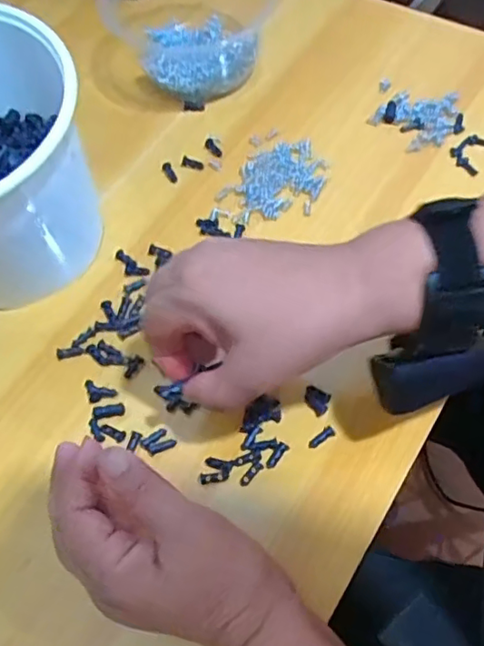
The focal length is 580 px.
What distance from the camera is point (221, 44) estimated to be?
0.494 metres

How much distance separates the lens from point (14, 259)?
387mm

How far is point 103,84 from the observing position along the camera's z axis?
0.544m

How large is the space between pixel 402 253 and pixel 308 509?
157 millimetres

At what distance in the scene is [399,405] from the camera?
297mm

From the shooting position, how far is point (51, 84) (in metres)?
0.412

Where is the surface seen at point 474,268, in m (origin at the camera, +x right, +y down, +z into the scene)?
(0.102, -0.024, 0.249)

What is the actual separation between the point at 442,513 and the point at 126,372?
0.579 meters

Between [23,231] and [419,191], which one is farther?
[419,191]

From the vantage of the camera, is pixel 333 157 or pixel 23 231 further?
pixel 333 157

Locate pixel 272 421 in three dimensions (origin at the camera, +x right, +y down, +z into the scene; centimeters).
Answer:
(1.9, 6.1, 35.3)

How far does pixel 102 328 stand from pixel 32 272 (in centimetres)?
5.5

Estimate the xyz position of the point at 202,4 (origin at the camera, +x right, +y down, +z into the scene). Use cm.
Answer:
(-3.1, -27.7, 56.7)

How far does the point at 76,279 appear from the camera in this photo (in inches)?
16.91

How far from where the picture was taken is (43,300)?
0.426 m

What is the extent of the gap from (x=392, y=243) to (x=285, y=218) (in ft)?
0.612

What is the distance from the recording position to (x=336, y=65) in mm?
531

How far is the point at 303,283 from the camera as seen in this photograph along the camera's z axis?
0.852ft

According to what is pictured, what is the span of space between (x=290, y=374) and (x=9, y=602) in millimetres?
198

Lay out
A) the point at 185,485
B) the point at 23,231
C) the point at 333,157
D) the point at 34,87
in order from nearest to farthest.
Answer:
the point at 185,485, the point at 23,231, the point at 34,87, the point at 333,157

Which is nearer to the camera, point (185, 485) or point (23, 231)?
point (185, 485)

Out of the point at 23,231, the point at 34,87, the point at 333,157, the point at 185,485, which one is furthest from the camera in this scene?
the point at 333,157

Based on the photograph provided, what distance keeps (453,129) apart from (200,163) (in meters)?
0.200
